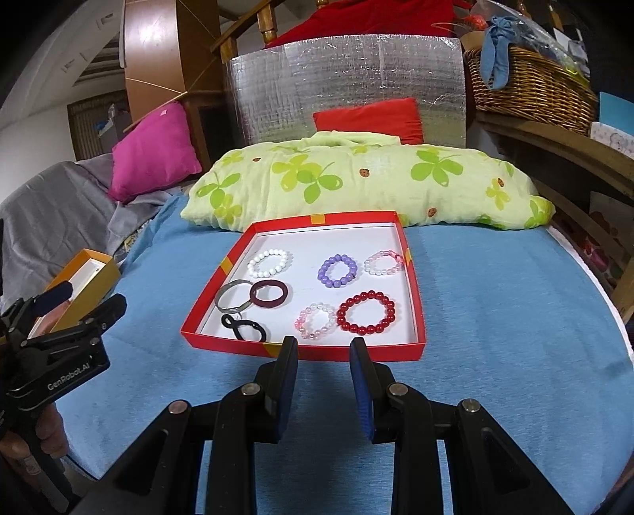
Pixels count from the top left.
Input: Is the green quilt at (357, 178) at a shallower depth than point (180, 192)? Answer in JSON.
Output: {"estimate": true}
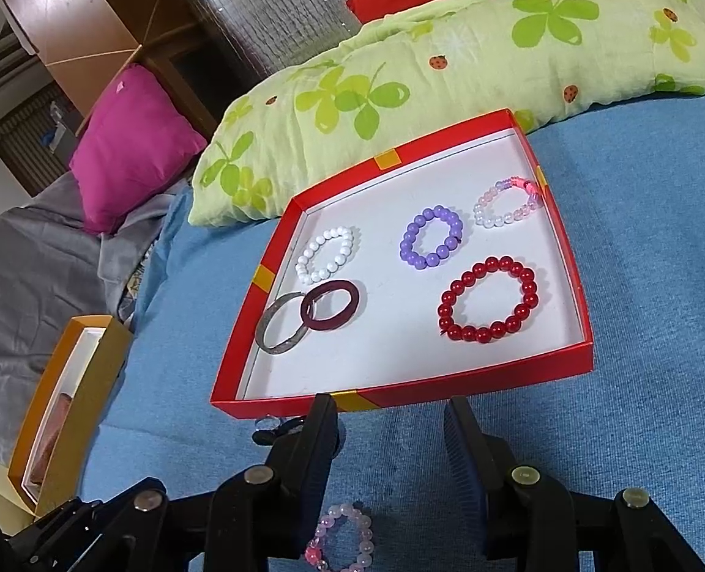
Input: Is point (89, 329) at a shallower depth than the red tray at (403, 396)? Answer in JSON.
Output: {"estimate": false}
